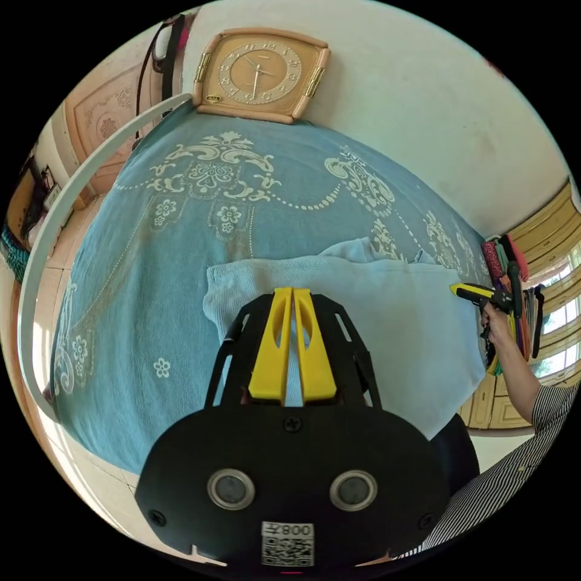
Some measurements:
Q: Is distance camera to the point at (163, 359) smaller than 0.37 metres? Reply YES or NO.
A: YES.
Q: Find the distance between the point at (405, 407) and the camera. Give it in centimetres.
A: 22.7
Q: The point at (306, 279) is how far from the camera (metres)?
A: 0.251
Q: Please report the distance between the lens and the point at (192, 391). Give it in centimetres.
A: 17.0
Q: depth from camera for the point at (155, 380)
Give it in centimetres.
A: 15.6
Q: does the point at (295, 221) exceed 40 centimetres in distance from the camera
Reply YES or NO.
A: NO.
